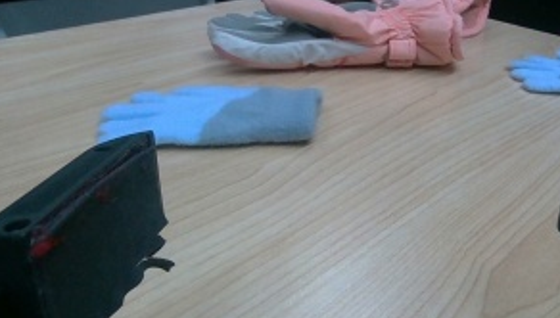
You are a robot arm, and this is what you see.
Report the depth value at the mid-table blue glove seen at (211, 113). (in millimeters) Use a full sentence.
From the viewpoint of this photo, the mid-table blue glove seen at (211, 113) is 263 millimeters away.
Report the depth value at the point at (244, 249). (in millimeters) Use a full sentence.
From the viewpoint of this photo, the point at (244, 249) is 179 millimeters away.
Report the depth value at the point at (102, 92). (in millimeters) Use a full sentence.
From the viewpoint of this photo, the point at (102, 92) is 315 millimeters away.
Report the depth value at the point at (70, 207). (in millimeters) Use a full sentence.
From the viewpoint of this photo, the point at (70, 207) is 69 millimeters away.
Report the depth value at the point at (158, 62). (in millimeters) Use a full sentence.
From the viewpoint of this photo, the point at (158, 62) is 365 millimeters away.
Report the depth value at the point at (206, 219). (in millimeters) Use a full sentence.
From the viewpoint of this photo, the point at (206, 219) is 196 millimeters away.
